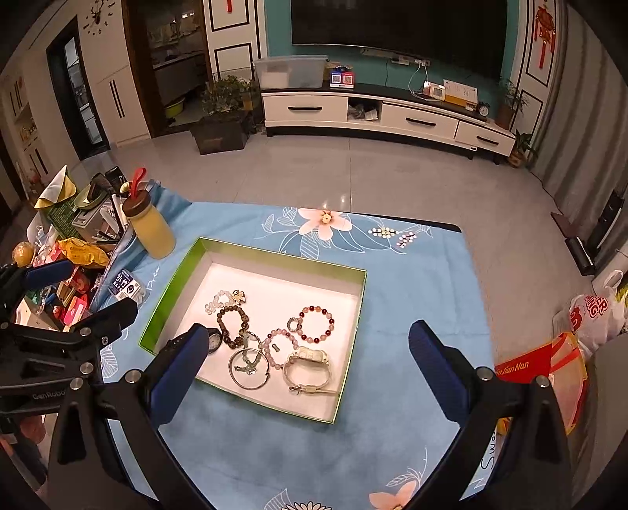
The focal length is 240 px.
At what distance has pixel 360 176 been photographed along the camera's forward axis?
136.3 centimetres

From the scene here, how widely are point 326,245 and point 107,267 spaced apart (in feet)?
1.478

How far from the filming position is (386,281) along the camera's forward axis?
398mm

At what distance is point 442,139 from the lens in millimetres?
1477

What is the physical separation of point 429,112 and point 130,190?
5.835 feet

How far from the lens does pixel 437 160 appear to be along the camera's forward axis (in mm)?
1530

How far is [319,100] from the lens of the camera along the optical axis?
55.28 inches

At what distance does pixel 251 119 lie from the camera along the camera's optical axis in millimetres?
1636

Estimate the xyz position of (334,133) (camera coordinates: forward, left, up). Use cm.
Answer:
(165.3, -18.1, 91.6)

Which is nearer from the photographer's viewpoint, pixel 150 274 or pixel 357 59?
pixel 150 274

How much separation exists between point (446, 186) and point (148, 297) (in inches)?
63.00

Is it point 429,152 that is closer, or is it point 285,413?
point 285,413

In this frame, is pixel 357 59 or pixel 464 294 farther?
pixel 357 59

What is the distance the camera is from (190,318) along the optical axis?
0.357 m

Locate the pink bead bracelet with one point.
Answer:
(280,346)

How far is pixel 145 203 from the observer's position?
35.5 cm

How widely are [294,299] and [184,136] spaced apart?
89.91 inches

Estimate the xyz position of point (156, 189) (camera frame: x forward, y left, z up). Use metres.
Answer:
(0.425, 0.329, 0.140)
